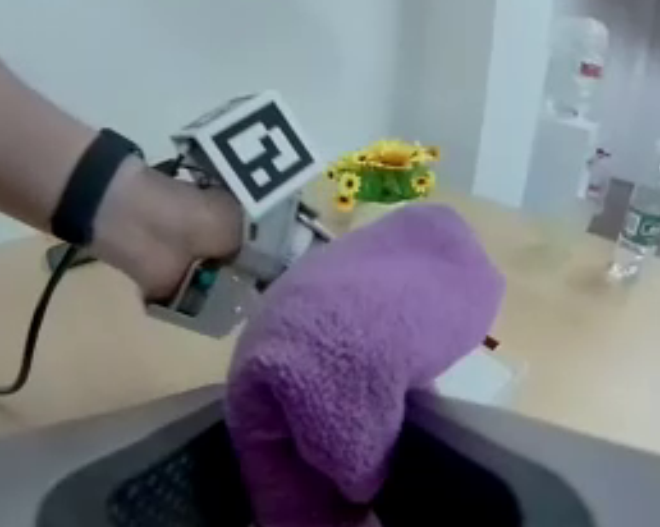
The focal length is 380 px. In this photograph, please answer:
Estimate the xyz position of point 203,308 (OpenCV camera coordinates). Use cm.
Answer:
(-7.9, 2.9, 23.9)

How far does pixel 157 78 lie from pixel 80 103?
0.165m

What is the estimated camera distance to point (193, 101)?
76.9 cm

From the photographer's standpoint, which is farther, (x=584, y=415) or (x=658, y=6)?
(x=658, y=6)

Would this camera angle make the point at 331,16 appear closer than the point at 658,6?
Yes

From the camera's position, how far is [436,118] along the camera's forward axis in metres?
1.234

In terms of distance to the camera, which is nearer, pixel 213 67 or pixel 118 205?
pixel 118 205

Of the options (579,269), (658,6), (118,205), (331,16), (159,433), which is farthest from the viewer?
(658,6)

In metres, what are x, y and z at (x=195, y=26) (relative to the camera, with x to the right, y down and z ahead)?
(-0.288, -0.496, 0.697)

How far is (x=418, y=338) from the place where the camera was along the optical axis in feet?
0.306

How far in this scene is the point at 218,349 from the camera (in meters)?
0.435

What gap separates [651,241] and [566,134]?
4.281ft

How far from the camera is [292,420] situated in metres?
0.082

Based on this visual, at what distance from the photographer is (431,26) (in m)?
1.111

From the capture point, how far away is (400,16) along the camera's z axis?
1.056 meters

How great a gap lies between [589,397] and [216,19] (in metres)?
0.927

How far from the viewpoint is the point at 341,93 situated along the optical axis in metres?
1.031

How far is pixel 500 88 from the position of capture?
1.139 m

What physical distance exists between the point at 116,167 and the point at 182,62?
655mm

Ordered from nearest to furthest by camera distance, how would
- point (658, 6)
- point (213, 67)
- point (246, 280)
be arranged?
1. point (246, 280)
2. point (213, 67)
3. point (658, 6)

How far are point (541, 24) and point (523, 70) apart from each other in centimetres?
23.8

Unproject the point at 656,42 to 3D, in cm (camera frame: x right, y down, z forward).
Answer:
(447.0, -281.7, 375.9)

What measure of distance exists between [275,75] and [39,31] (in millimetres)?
533
